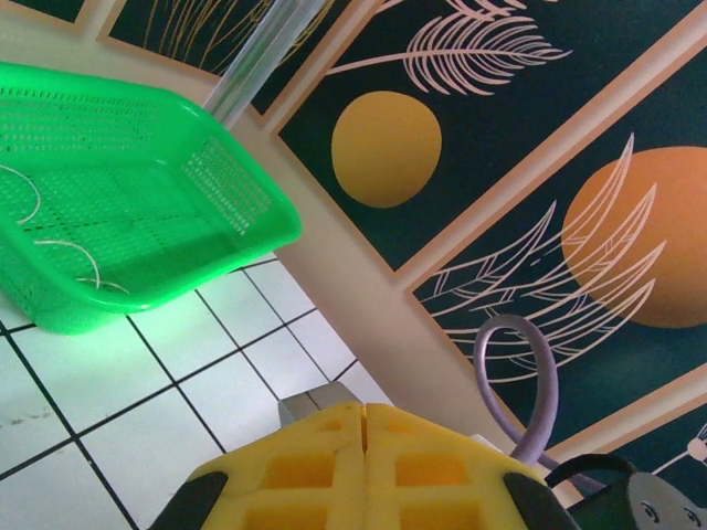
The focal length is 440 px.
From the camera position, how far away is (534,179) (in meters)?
0.598

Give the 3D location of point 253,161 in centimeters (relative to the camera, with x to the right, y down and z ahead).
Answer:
(-13.9, -15.0, 62.0)

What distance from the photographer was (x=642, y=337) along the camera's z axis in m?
0.576

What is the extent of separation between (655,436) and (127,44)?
87.2cm

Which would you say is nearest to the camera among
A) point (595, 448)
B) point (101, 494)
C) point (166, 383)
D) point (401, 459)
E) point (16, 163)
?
point (401, 459)

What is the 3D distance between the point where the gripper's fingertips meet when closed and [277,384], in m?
0.439

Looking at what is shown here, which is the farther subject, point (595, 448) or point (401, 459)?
point (595, 448)

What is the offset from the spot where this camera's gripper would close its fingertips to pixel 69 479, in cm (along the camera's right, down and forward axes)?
(-20.0, 11.5, 21.1)

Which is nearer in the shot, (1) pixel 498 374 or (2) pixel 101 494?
(2) pixel 101 494

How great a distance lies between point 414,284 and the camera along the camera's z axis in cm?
68.8

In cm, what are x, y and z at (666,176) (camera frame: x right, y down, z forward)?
(39.2, -11.4, 53.8)

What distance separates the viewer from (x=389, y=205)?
0.686 m

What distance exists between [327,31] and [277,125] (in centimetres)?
16.6

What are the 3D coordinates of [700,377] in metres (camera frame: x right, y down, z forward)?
(0.450, 0.141, 0.557)

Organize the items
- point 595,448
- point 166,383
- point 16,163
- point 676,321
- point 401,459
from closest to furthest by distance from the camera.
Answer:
point 401,459 < point 166,383 < point 16,163 < point 676,321 < point 595,448

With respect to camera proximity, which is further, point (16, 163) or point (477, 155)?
point (477, 155)

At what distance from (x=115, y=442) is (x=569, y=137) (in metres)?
0.612

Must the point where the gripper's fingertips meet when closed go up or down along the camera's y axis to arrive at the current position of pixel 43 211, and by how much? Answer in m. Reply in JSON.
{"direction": "up", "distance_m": 0.090}

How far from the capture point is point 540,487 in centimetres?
6.1

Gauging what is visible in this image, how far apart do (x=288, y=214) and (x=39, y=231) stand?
0.287 metres

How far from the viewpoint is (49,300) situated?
322 mm

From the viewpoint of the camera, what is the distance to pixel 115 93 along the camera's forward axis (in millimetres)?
492

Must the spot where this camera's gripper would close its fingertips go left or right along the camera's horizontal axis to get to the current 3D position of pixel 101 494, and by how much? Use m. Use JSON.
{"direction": "left", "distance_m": 0.182}

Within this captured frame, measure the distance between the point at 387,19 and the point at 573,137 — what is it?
1.041ft

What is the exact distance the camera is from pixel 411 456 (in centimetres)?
7.1

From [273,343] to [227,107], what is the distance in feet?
1.422

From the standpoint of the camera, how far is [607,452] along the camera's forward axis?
2.020 feet
